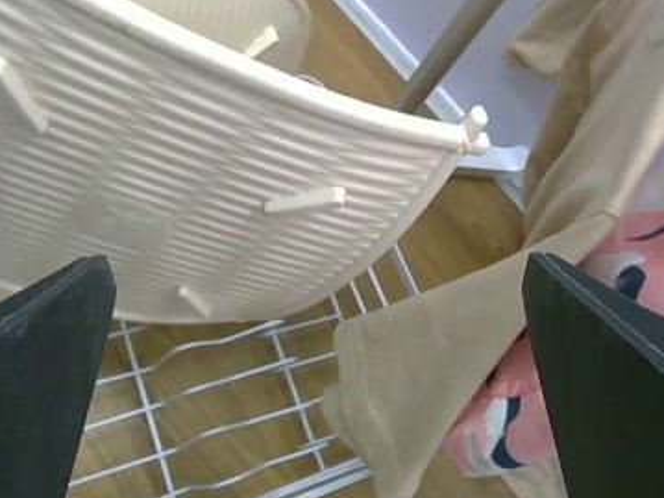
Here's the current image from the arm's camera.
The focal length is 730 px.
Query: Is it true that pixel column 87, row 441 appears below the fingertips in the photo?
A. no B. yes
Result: B. yes
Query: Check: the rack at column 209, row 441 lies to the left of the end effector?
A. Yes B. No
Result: A. Yes
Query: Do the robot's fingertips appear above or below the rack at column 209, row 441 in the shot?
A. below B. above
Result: B. above
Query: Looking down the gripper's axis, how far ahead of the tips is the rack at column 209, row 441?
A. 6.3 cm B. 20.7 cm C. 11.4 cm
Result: C. 11.4 cm
